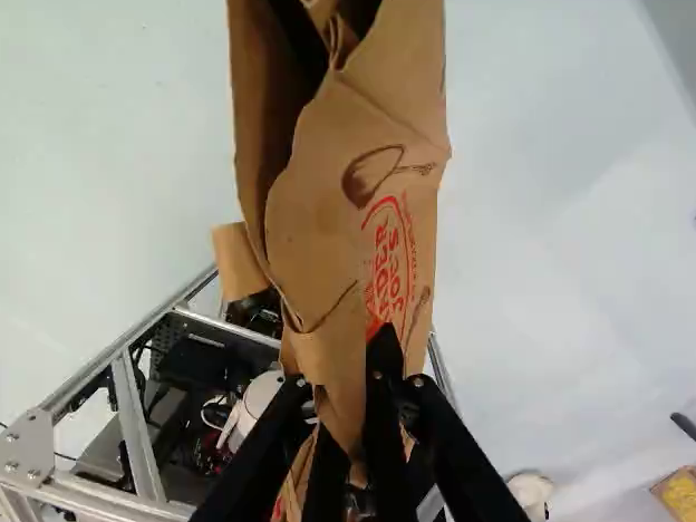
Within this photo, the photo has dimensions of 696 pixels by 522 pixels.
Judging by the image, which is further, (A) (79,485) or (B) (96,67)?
(B) (96,67)

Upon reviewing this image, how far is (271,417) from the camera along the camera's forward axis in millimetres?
107

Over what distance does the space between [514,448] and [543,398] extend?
0.294 meters

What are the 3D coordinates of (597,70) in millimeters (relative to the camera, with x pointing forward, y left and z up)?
(503, -492, 376)

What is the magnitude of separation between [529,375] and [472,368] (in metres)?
0.194

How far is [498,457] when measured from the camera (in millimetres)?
1019

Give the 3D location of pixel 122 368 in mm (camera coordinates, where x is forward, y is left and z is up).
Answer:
(321, 272, -130)

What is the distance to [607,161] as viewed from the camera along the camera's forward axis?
0.569 m

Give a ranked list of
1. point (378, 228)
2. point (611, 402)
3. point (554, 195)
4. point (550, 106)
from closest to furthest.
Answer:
point (378, 228) → point (550, 106) → point (554, 195) → point (611, 402)

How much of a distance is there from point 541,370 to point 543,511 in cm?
72.0

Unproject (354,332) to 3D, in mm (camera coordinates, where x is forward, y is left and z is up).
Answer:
(105, -2, -29)

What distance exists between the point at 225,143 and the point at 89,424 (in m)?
1.388

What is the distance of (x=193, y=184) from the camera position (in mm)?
668

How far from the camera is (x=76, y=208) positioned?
2.353ft

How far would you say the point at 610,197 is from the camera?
1.969 feet

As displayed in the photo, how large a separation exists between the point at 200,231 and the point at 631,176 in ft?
3.455

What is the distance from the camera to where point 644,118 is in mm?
528

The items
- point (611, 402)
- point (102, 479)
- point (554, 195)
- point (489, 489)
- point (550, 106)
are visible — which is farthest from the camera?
point (611, 402)

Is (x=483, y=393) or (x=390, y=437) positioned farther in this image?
(x=483, y=393)

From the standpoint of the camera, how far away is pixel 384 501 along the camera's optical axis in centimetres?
7.8

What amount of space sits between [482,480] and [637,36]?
817 millimetres

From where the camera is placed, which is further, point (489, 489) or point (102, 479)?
point (102, 479)

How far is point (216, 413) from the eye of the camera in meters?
0.428
